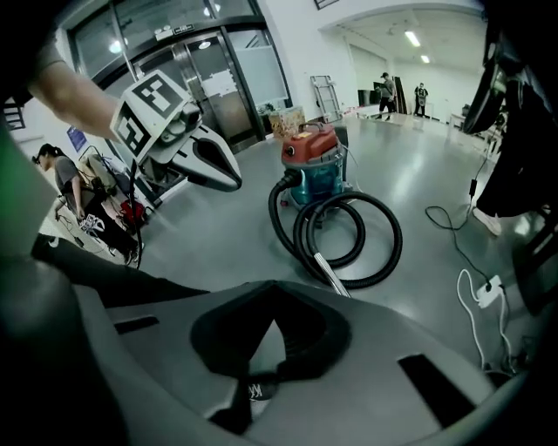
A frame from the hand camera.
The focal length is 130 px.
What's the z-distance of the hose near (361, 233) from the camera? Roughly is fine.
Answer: It's roughly 55 centimetres from the lens.
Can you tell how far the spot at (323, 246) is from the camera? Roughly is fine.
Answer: Roughly 63 centimetres from the viewpoint.
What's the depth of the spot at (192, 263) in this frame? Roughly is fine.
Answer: That's 80 centimetres.
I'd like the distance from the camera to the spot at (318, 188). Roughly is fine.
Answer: 63 centimetres or so.
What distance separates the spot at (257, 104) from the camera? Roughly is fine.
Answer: 223 centimetres from the camera.
